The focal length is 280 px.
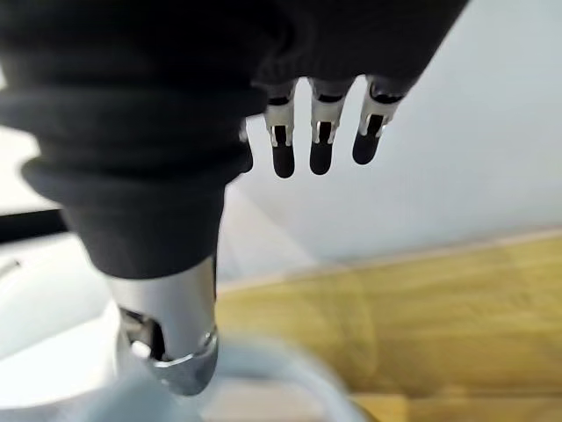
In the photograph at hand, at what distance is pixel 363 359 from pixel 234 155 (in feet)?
0.460

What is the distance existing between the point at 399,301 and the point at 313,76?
132mm

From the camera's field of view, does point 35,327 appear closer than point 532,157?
No

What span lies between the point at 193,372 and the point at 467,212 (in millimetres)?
173

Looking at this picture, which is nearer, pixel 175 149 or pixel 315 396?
pixel 175 149

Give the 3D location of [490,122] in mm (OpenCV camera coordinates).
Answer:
(120, -55, 148)

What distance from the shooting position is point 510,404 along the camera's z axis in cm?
11.5

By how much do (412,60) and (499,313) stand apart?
0.427ft

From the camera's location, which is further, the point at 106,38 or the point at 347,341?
the point at 347,341

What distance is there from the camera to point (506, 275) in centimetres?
14.1

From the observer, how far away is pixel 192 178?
5.1 cm

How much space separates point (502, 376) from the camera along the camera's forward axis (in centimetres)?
12.3

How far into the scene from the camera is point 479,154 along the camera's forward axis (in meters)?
0.154

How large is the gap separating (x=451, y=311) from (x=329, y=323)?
6.4 cm

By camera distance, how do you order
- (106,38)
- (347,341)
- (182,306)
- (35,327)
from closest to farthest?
(106,38)
(182,306)
(347,341)
(35,327)

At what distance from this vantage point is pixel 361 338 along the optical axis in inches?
6.11

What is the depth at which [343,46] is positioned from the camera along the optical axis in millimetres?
65

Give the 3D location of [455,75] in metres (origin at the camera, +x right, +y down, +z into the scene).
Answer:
(0.098, -0.078, 0.143)

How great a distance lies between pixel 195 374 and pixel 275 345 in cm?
8.1

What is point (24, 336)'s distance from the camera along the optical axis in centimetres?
18.6

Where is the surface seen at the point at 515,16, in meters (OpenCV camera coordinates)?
(0.117, -0.099, 0.127)

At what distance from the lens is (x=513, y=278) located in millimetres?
139

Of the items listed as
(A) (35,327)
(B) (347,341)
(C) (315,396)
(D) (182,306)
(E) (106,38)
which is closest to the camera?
(E) (106,38)
